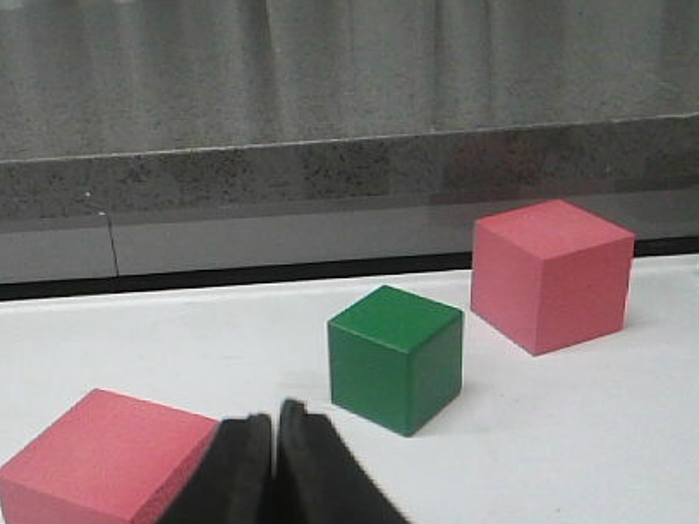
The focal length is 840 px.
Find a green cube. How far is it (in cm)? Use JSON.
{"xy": [395, 341], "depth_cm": 38.4}
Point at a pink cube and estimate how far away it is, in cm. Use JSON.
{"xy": [552, 262], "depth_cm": 43.0}
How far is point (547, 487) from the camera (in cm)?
36.3
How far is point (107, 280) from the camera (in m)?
0.554
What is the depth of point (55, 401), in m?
0.445
